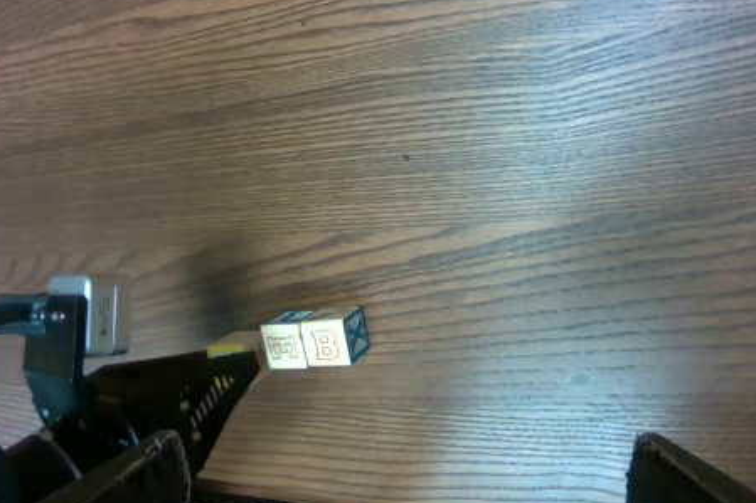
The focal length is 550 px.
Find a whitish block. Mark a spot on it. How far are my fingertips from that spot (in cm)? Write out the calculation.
Where the fingertips would meet: at (403, 462), depth ≈ 9.5 cm
Whitish block: at (335, 328), depth ≈ 33.1 cm
Forward = object depth - fingertip depth = 33.1 - 9.5 = 23.6 cm
Right of the fingertips ≈ -4.1 cm
Down from the fingertips ≈ 0.6 cm
Distance = sqrt(forward^2 + right^2 + down^2) = sqrt(23.6^2 + (-4.1)^2 + 0.6^2) = 24.0 cm
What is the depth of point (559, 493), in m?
0.335
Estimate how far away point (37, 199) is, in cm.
44.2
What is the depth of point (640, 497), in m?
0.090
